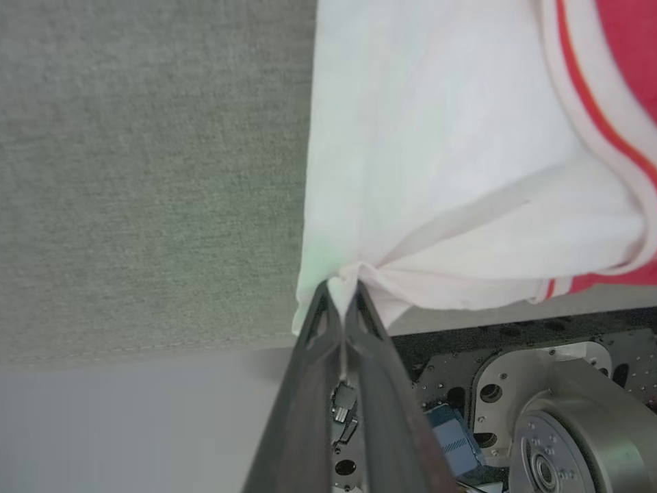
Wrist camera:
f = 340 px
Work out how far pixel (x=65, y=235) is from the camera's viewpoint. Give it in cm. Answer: 12.5
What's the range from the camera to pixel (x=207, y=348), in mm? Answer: 147
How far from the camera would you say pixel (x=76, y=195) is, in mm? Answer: 118
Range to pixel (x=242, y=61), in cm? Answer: 9.8
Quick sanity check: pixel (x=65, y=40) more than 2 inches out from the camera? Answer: Yes
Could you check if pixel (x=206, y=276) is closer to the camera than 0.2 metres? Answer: Yes
